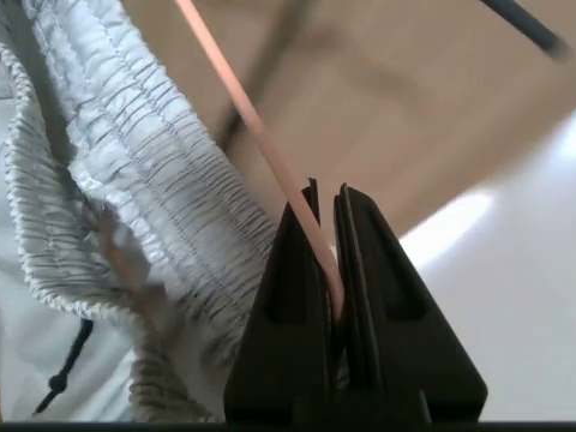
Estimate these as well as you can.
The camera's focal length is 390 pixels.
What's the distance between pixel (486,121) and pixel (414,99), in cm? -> 19.5
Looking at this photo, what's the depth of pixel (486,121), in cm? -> 91.2
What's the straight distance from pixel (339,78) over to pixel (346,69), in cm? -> 2.8
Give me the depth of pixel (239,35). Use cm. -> 73.7
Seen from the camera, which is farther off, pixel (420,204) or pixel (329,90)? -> pixel (420,204)
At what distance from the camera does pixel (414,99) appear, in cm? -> 87.3
